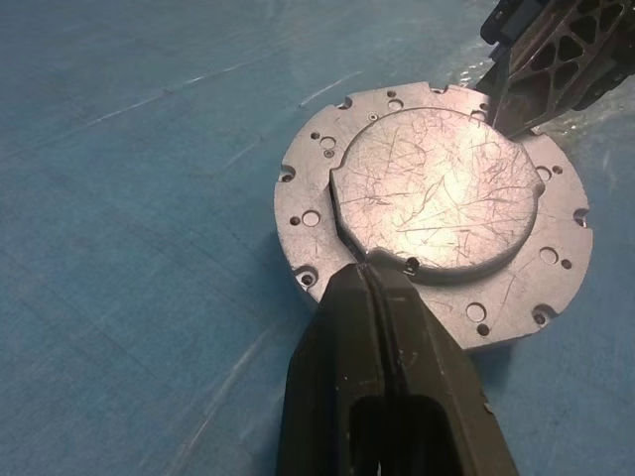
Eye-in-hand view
**Which is nearest the camera out of the surface at [46, 136] and the surface at [298, 29]? Answer in a sentence.**
The surface at [46, 136] is nearer.

**For my depth test, please say which of the surface at [448, 79] and the surface at [190, 436] is the farther object. Answer in a sentence.**
That would be the surface at [448, 79].

**What's the distance from my viewpoint to the surface at [440, 304]? [m] Round it. Answer in a sentence.**
Its depth is about 0.10 metres.

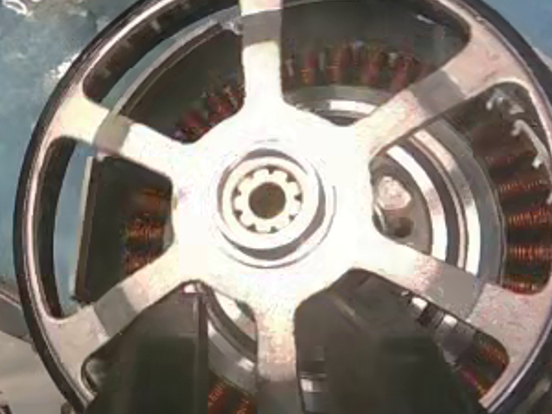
**Which is nearest the camera out of the surface at [370, 306] and the surface at [39, 32]? Answer in a sentence.**
The surface at [370, 306] is nearer.

**What's the distance from my viewpoint to the surface at [216, 203]? [m] Round it. Answer in a sentence.**
Its depth is about 0.10 metres.

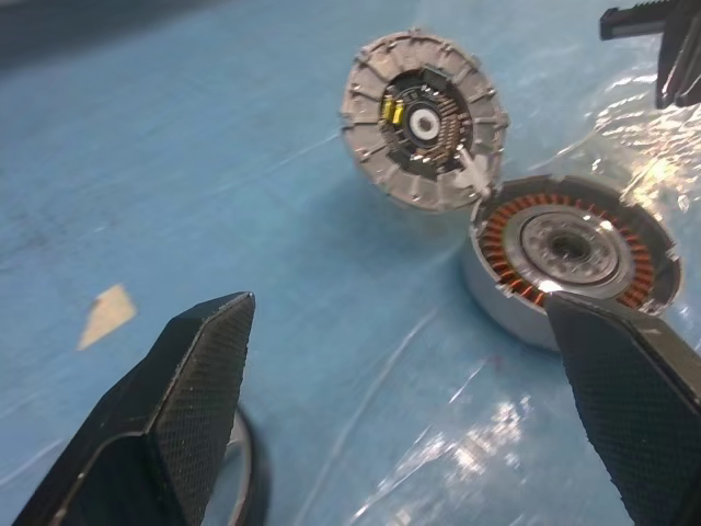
**Which is nearest the camera out of the surface at [609, 274] and the surface at [618, 86]? Answer in a sentence.**
The surface at [609, 274] is nearer.

**What's the distance from my viewpoint to the surface at [41, 204]? [m] Round it. Answer in a sentence.**
Its depth is about 0.27 metres.

